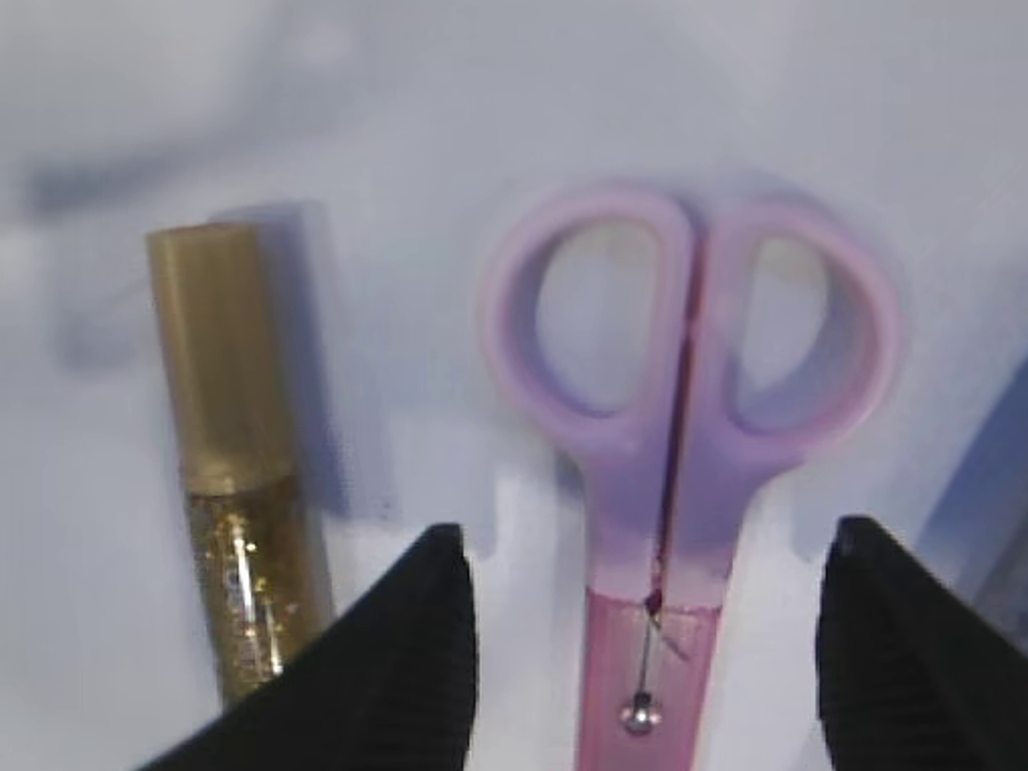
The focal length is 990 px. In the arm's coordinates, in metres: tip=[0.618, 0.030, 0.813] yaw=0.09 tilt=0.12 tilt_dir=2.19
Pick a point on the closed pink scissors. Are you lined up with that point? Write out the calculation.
Closed pink scissors: pixel (684, 423)
Spot straight below the gripper: (644, 499)
Offset right in the image: about 0.005 m
Offset up in the image: about 0.010 m
Image right, in the arm's axes = (cos(yaw), sin(yaw)) = (cos(0.09), sin(0.09)) = (0.996, 0.090)
Image up, in the arm's axes = (-sin(yaw), cos(yaw)) = (-0.090, 0.996)
Move = offset right * image right + offset up * image up = 0.005 * (0.996, 0.090) + 0.010 * (-0.090, 0.996) = (0.004, 0.010) m
Target = tip + move = (0.618, 0.030) + (0.004, 0.010) = (0.622, 0.040) m
Length of the move = sqrt(0.004^2 + 0.010^2) = 0.011 m
Lined up (within 0.02 m)? 0.011 < 0.02, so yes
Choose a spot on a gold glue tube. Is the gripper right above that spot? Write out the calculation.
Gold glue tube: pixel (237, 472)
Spot straight below the gripper: (644, 499)
Offset right in the image: about -0.051 m
Offset up in the image: about 0.007 m
Image right, in the arm's axes = (cos(yaw), sin(yaw)) = (cos(0.09), sin(0.09)) = (0.996, 0.090)
Image up, in the arm's axes = (-sin(yaw), cos(yaw)) = (-0.090, 0.996)
Move = offset right * image right + offset up * image up = -0.051 * (0.996, 0.090) + 0.007 * (-0.090, 0.996) = (-0.051, 0.002) m
Target = tip + move = (0.618, 0.030) + (-0.051, 0.002) = (0.567, 0.032) m
Length of the move = sqrt((-0.051)^2 + 0.002^2) = 0.051 m
Lined up (within 0.02 m)? 0.051 >= 0.02, so no
